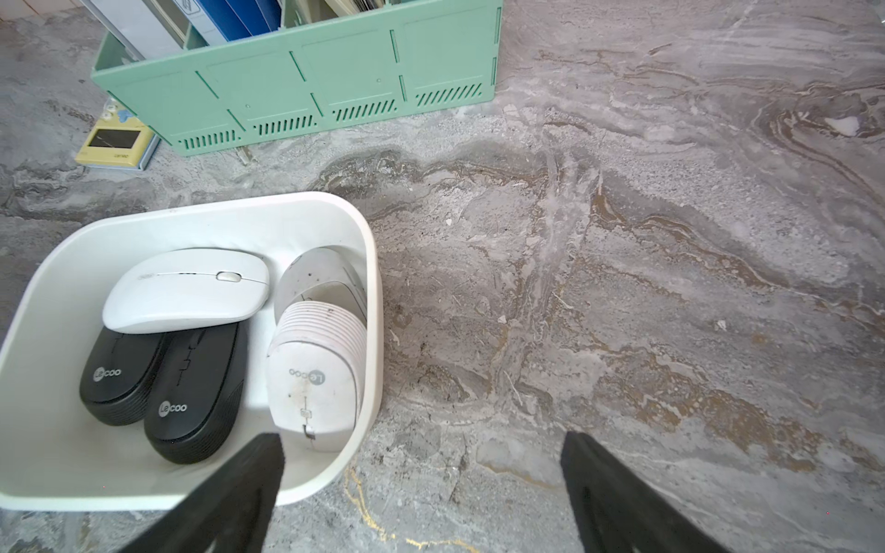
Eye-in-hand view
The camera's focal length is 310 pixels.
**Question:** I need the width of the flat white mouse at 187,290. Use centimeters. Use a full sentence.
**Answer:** The span of the flat white mouse at 187,290 from edge to edge is 6.1 centimeters.

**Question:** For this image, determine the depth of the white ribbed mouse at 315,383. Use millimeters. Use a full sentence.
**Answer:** In camera coordinates, the white ribbed mouse at 315,383 has a depth of 173 millimeters.

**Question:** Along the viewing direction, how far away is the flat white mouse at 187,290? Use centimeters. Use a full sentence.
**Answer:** The z-distance from the camera to the flat white mouse at 187,290 is 22.3 centimeters.

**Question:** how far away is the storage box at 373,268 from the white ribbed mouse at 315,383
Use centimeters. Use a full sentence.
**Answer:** The real-world distance between the white ribbed mouse at 315,383 and the storage box at 373,268 is approximately 6.8 centimeters.

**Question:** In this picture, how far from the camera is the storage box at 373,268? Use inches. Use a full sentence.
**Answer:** The camera is separated from the storage box at 373,268 by 7.2 inches.

